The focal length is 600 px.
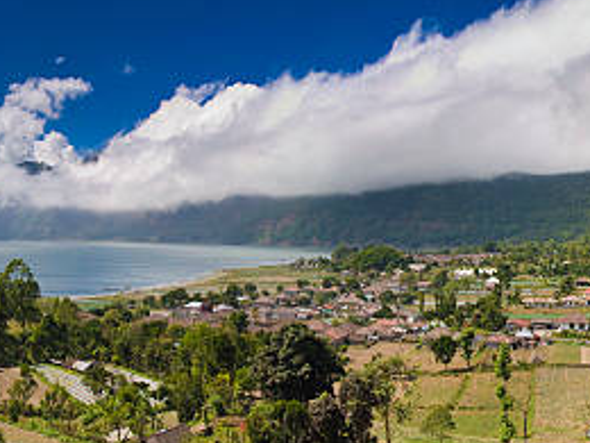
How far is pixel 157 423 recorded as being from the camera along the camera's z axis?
45.5m

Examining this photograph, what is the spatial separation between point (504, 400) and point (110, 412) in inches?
1300

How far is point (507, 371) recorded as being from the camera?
205 ft

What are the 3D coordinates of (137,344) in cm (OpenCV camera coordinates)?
(-1859, 1449, 7109)

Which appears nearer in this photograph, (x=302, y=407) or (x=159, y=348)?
(x=302, y=407)

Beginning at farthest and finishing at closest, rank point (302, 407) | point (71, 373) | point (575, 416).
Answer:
point (71, 373), point (575, 416), point (302, 407)

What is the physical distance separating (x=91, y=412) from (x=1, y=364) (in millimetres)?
26639

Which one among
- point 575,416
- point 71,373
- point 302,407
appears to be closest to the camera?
point 302,407

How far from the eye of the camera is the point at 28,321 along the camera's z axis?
77839mm

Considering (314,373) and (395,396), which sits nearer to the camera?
(314,373)

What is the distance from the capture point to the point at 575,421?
160ft

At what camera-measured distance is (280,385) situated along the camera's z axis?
1580 inches

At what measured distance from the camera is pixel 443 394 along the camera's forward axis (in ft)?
195

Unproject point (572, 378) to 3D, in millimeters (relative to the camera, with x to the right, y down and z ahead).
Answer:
(29207, 16475, 63075)

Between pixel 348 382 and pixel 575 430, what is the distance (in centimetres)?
2242

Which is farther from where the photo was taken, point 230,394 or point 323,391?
point 230,394

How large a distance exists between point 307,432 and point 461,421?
64.8 feet

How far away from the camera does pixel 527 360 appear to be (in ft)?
237

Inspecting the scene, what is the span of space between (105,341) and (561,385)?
52.4 metres

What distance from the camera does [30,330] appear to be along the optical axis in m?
74.7

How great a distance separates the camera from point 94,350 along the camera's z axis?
7376 centimetres

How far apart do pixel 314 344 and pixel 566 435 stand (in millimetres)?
20476

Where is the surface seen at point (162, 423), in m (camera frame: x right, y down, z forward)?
(-10.09, 15.38, 46.10)
